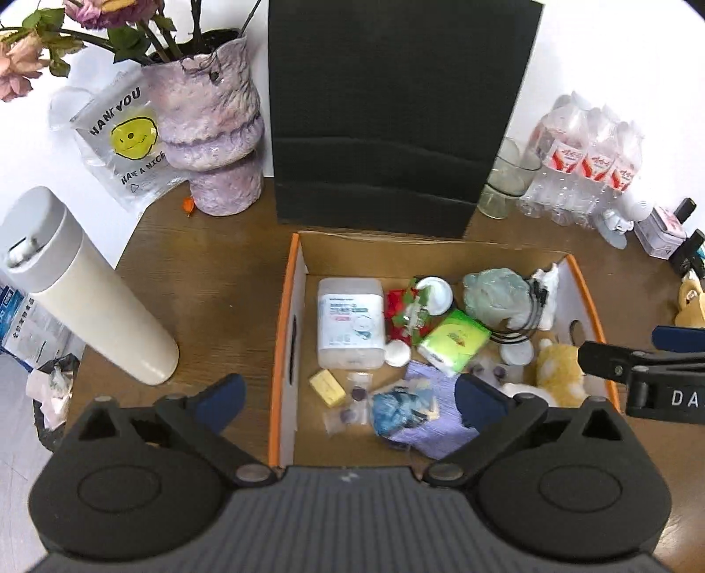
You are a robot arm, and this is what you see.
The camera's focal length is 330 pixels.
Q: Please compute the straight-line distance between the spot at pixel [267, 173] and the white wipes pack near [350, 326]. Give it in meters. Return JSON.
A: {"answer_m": 0.294}
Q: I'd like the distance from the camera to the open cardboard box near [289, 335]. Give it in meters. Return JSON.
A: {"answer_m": 0.279}
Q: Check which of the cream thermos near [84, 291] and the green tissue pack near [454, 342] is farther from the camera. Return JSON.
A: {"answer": "green tissue pack"}
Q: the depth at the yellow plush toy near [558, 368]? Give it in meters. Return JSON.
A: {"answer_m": 0.287}
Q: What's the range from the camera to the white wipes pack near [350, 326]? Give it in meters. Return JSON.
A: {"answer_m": 0.308}
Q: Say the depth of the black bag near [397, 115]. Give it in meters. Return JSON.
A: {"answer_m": 0.303}
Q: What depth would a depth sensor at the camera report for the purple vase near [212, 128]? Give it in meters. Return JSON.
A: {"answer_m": 0.304}
